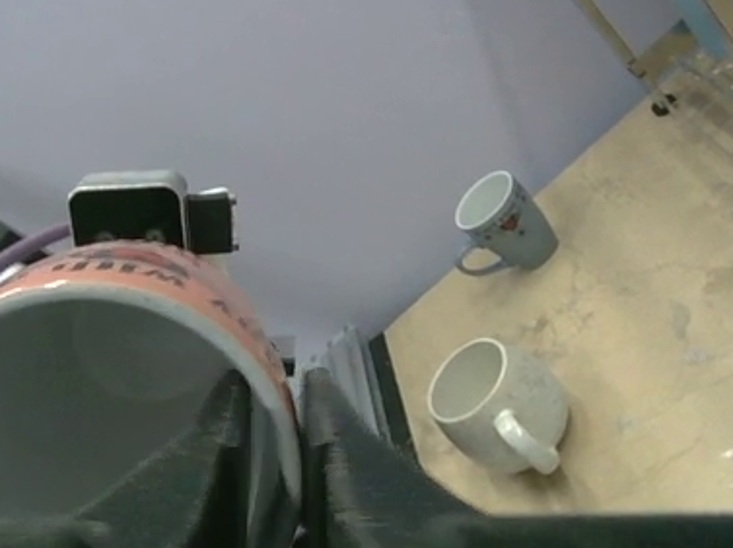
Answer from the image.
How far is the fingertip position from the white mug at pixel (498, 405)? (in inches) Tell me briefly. Something like 17.7 inches.
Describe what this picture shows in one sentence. A gripper holds an orange and white mug by its rim, while two other mugs stand on a beige surface near a pale wall.
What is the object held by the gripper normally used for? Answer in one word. Drinking
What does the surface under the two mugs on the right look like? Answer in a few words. Beige with a marbled pattern
